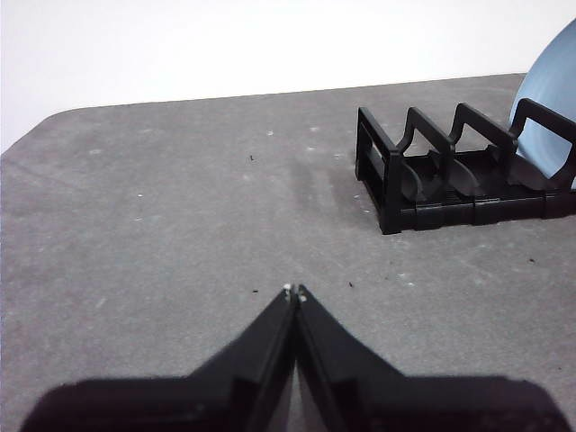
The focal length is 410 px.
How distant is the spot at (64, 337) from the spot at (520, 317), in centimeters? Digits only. 30.8
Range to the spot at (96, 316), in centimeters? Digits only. 29.3
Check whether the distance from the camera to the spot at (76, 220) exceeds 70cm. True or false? False
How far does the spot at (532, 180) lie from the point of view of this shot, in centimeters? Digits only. 39.0
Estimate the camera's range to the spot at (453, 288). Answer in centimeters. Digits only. 30.2
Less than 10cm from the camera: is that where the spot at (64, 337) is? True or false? False
